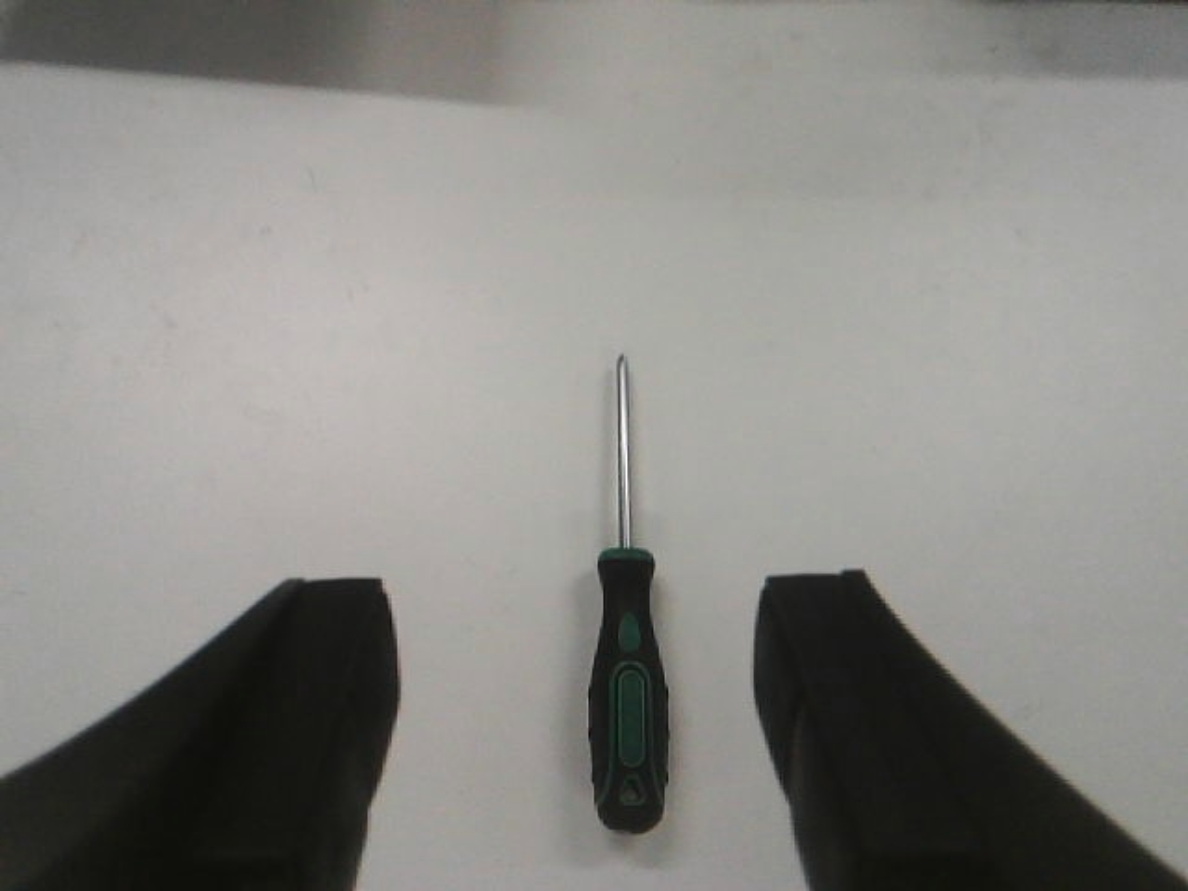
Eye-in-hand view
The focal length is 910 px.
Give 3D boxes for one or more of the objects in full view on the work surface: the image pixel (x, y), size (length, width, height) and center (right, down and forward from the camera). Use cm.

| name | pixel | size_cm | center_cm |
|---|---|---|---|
| green black screwdriver | [628, 693] | [18.0, 2.9, 3.9] | [1.3, 6.3, 39.5] |

